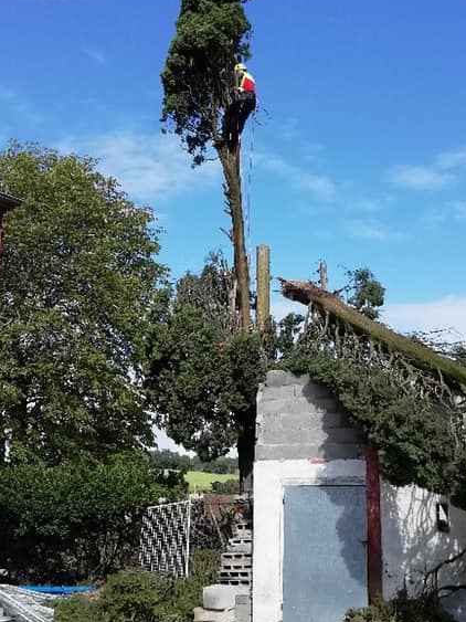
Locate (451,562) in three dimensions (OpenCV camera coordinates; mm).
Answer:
(3110, 3587, 10976)

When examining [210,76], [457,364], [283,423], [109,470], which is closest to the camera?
[457,364]

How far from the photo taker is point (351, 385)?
11000 mm

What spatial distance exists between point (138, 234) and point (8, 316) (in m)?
4.47

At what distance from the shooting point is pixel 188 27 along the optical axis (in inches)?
697

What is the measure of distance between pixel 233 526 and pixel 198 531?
1.52m

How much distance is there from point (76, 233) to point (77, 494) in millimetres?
8064

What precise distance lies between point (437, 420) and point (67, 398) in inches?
470

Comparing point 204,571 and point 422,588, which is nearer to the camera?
point 422,588

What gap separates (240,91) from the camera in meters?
17.7

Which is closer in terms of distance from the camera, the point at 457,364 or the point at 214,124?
the point at 457,364

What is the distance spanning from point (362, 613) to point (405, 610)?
621mm

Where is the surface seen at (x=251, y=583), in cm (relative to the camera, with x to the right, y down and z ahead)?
(29, 426, 1220)

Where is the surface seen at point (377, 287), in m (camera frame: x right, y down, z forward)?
(2.64, -0.43, 14.01)

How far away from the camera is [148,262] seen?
22331 millimetres

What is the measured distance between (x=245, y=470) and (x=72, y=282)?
777cm

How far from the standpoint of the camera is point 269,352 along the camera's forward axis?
14.1m

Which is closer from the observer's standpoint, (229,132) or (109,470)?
(109,470)

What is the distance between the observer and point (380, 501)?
11355mm

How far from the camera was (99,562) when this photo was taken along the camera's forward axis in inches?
608

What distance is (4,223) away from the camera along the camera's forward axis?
2041 cm

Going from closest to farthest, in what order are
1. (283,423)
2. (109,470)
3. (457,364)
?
(457,364)
(283,423)
(109,470)

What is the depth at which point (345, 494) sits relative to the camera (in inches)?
460
